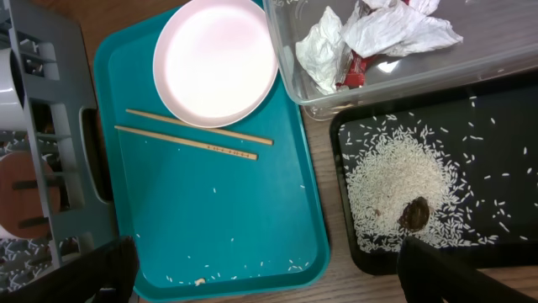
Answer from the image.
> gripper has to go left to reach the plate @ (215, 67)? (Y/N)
Y
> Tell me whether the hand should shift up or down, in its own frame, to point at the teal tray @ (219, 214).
down
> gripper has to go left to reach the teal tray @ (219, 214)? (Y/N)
Y
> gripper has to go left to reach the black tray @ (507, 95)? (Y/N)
N
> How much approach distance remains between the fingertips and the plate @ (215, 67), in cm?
approx. 33.3 cm
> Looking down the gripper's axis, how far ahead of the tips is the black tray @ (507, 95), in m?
approx. 0.228 m
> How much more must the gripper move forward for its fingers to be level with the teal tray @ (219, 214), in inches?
approx. 9.5 in
